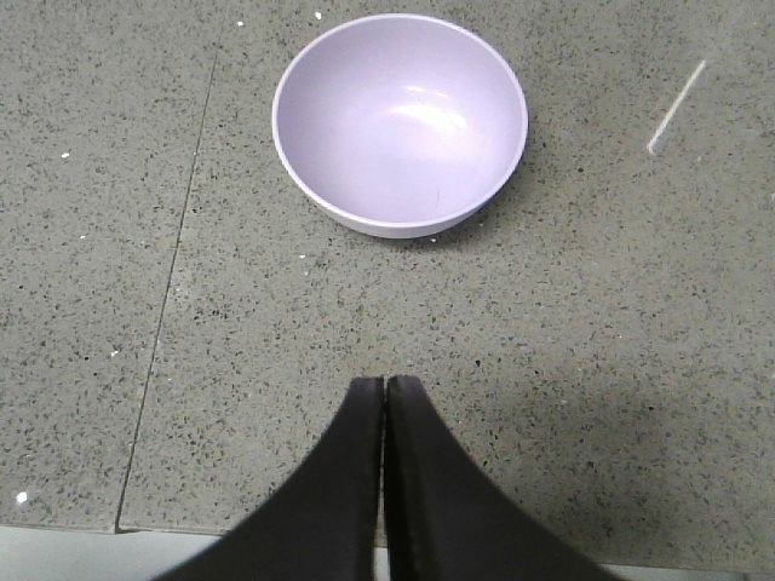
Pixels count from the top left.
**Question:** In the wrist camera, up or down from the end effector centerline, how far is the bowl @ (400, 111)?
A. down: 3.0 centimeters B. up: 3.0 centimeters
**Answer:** B. up: 3.0 centimeters

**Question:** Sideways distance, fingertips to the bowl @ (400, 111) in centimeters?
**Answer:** right: 1.0 centimeters

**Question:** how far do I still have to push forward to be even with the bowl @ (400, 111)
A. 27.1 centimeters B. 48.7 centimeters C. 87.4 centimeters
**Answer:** A. 27.1 centimeters

